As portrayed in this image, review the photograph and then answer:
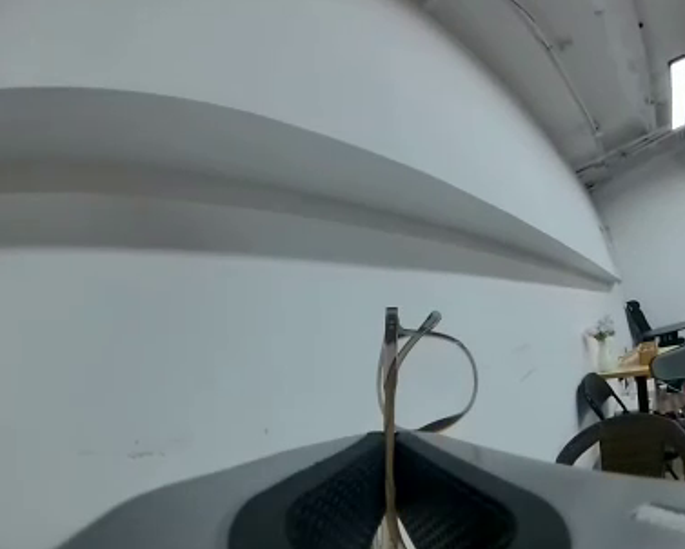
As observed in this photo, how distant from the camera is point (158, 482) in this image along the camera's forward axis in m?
0.29

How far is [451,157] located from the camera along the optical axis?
650 mm

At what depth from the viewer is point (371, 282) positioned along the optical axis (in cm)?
58.9

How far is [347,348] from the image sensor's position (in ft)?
1.67

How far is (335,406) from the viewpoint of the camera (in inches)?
17.91

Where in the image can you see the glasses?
(391, 448)

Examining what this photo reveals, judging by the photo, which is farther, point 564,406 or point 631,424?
point 564,406

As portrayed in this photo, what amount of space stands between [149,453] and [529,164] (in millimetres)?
1729

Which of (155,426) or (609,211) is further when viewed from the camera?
(609,211)

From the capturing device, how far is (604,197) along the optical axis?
3265 mm

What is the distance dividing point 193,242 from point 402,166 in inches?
15.95

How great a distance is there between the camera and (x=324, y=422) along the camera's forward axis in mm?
434

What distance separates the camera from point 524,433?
0.71 m

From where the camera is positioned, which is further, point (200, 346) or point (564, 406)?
point (564, 406)

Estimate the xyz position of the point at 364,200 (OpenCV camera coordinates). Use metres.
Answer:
(0.049, -0.175, 0.639)

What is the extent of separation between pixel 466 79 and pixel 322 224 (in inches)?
46.70

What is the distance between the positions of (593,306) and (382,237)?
7.593 ft

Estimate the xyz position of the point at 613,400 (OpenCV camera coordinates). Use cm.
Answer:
(183.8, 85.1, 120.2)
